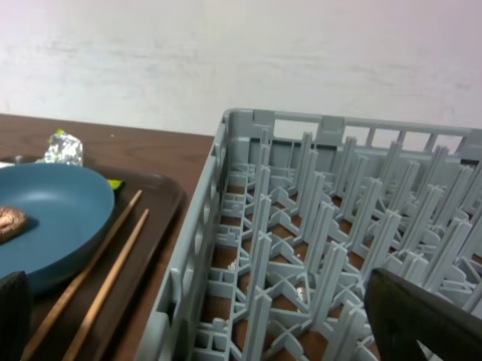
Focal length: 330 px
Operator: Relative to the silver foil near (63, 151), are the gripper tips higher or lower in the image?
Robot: The gripper tips are lower in the image.
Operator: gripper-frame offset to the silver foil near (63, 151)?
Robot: You'd move 7.9 inches left, 3.5 inches down and 14.8 inches forward.
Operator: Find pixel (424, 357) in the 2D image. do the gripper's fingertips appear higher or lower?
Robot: In the 2D image, the gripper's fingertips appear higher than pixel (424, 357).
